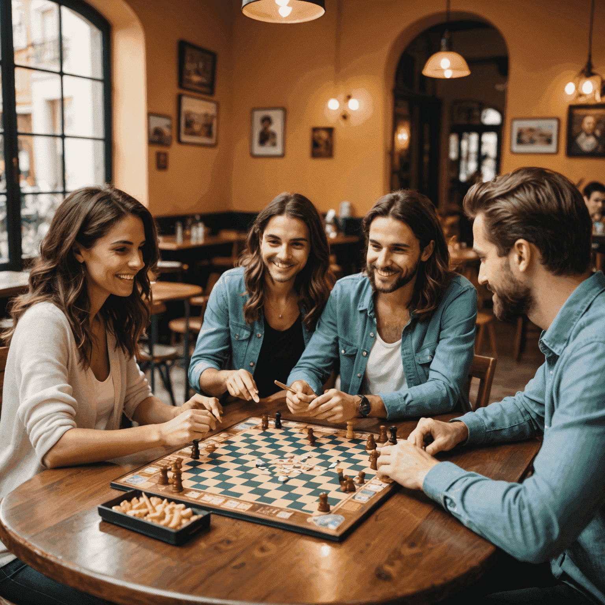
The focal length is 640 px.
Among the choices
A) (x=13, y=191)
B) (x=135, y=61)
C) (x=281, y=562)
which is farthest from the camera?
(x=135, y=61)

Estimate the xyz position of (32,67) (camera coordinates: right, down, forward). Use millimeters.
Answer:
(-2360, -2060, 5566)

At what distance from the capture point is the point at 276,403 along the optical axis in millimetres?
2104

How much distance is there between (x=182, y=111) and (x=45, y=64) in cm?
175

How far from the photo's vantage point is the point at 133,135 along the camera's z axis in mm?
6668

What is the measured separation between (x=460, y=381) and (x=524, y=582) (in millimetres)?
672

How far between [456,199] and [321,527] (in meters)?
10.5

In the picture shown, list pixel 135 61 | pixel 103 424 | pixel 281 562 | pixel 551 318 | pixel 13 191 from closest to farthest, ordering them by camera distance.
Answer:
pixel 281 562
pixel 551 318
pixel 103 424
pixel 13 191
pixel 135 61

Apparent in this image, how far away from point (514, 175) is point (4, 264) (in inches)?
201

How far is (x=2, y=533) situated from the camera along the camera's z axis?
48.1 inches

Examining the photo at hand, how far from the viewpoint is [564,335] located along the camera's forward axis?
133cm

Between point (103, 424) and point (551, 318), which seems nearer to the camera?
point (551, 318)

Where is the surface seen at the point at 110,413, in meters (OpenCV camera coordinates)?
(-0.57, 0.33, 1.89)

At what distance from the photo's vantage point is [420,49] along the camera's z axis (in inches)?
352

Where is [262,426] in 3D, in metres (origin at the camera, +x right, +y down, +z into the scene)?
(-0.12, 0.36, 1.85)

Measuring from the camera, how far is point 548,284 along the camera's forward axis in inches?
53.7

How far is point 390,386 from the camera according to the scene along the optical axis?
225cm

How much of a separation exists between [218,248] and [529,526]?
650cm

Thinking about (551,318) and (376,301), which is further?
(376,301)

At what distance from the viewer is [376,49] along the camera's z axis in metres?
7.59

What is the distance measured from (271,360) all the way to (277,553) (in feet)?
4.68

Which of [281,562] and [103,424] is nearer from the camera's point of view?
[281,562]

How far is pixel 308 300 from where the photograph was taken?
2.53 m
